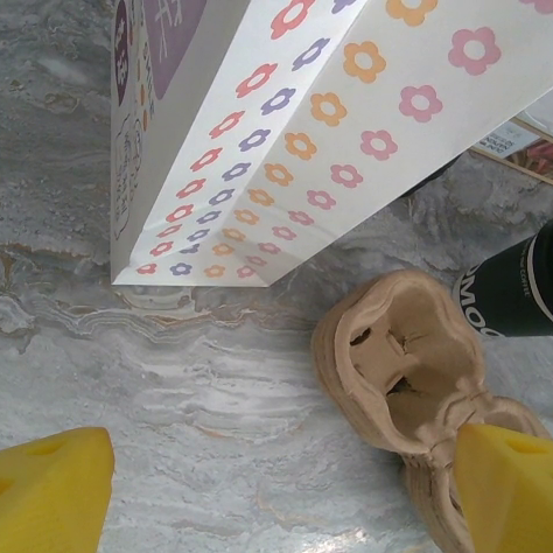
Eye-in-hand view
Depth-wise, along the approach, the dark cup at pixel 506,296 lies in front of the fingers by 24 cm.
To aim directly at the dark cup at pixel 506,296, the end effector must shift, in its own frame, down.
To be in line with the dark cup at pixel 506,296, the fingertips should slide 17 cm to the right.
